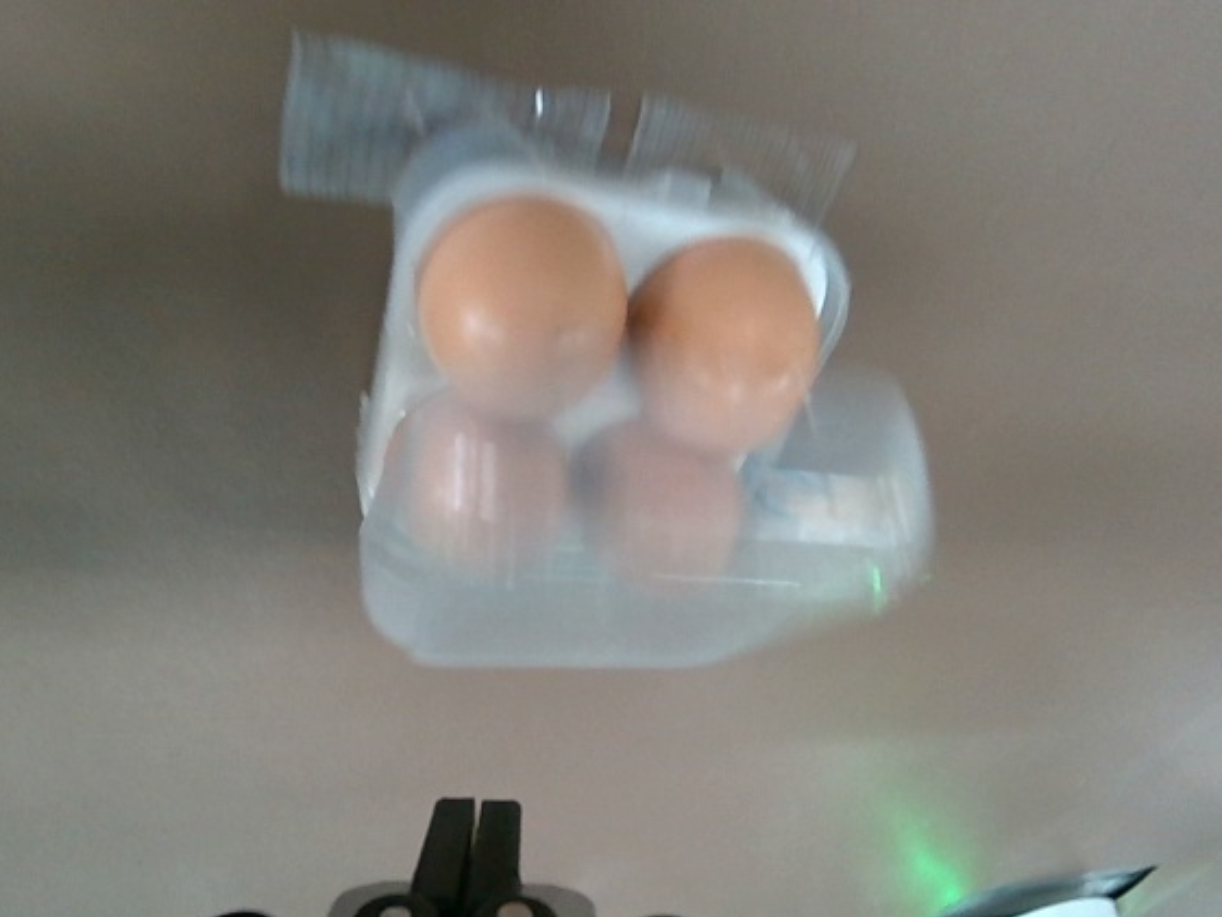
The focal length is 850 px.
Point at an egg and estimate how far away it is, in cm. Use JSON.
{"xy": [521, 282], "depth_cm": 17.0}
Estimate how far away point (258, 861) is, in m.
0.387
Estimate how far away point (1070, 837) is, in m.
0.617
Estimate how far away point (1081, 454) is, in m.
0.305
